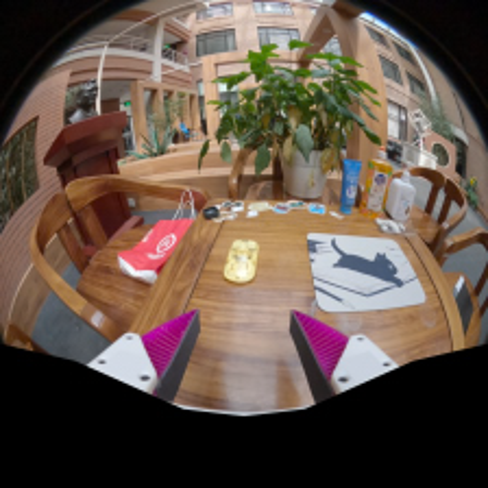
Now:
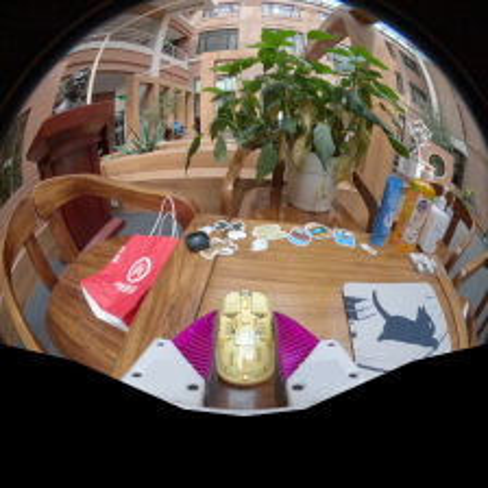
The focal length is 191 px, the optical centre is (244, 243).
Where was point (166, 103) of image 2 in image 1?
[172, 107]
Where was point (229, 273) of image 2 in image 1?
[231, 229]
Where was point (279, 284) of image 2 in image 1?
[263, 233]
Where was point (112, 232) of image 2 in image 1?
[132, 227]
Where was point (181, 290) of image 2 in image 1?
[201, 238]
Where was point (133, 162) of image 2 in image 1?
[146, 165]
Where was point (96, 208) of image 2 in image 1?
[117, 206]
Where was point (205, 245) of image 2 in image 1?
[216, 215]
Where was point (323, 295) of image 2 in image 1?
[292, 239]
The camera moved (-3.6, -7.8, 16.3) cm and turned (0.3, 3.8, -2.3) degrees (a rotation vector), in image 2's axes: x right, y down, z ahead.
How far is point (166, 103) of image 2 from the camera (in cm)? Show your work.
In image 1: (172, 107)
Lens distortion: too large to triangulate
Depth ~ 422.4 cm
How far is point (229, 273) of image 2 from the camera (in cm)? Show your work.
In image 1: (231, 229)
Lens distortion: small
With the camera's turn undone = (231, 229) rotated by (-0.3, -3.8, 2.3) degrees = (219, 229)
Shift in y = 229 - 273 = -44 px
Pixels from centre = 229 - 243 = -14 px
Depth = (focal length * move down - pixels from centre * move ahead) / shift = (191 * (-7.8) - (-14) * 16.3) / (-44) = (-1489.8 - (-228.2)) / (-44) = -1261.6 / (-44) = 28.7 cm
